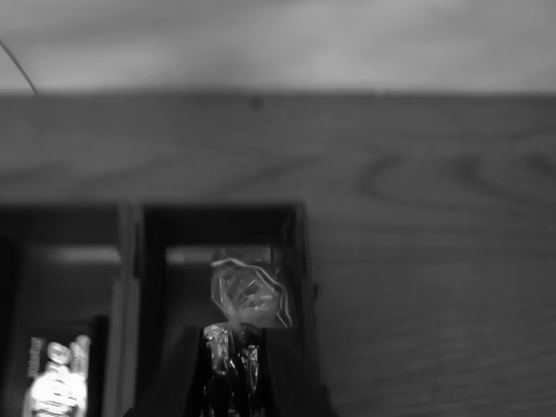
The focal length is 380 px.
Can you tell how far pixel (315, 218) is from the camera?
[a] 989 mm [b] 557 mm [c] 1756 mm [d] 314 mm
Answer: [d]
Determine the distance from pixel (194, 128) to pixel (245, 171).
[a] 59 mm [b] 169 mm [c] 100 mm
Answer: [a]
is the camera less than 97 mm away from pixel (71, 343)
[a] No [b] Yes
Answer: [a]
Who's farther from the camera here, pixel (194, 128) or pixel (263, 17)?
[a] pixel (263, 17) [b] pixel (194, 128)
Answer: [b]
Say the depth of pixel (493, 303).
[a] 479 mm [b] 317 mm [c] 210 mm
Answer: [b]
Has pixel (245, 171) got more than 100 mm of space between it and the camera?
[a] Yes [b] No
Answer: [a]
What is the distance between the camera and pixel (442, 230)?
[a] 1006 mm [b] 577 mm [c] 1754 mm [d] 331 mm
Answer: [d]
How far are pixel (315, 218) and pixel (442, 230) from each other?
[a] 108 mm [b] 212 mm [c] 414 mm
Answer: [a]
